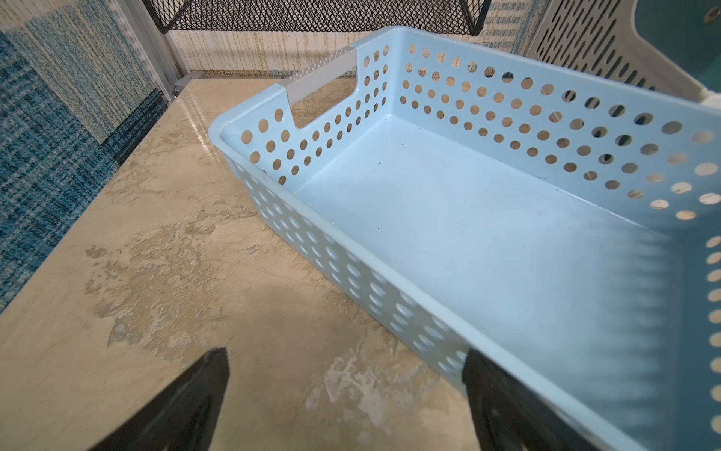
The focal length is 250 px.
1. gripper has to go right for the light blue basket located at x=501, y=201? Answer yes or no.
yes
2. how much further forward from the fingertips to the light blue basket
Still 13.7 centimeters.
